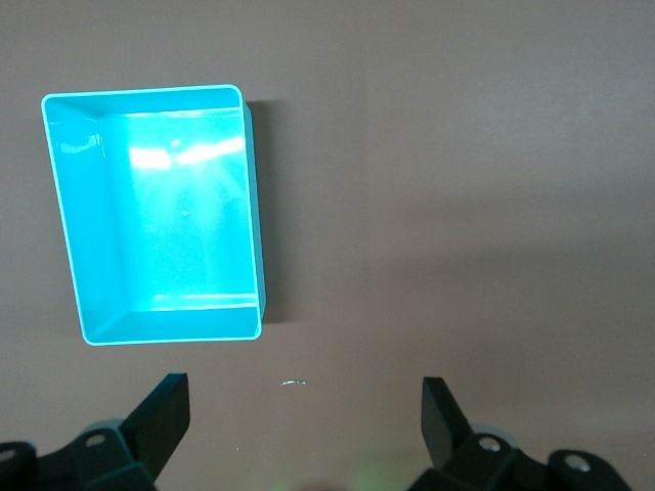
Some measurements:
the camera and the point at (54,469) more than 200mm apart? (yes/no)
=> no
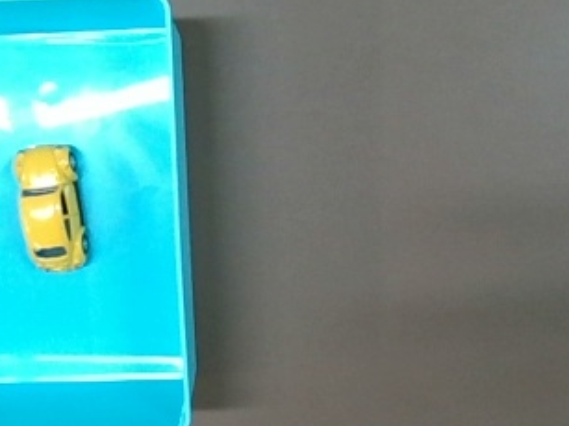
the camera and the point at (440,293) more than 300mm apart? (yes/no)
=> yes
